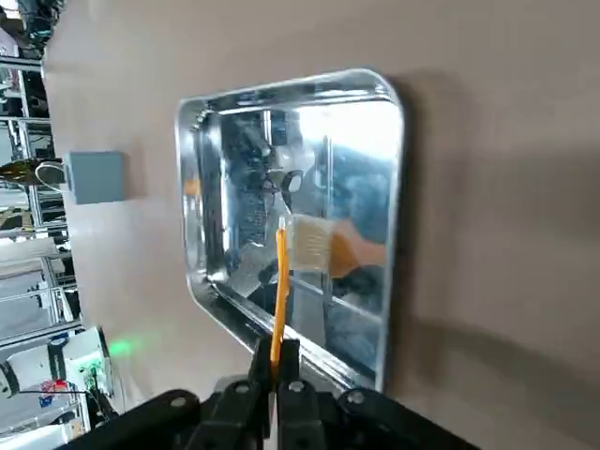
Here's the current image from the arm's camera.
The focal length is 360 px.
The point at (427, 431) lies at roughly 3.4 inches from the camera.
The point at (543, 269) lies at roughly 5.5 inches from the camera.
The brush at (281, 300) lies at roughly 6.7 inches from the camera.
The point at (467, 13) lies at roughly 5.9 inches from the camera.
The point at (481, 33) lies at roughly 5.7 inches from the camera.
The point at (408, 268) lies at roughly 7.5 inches from the camera.
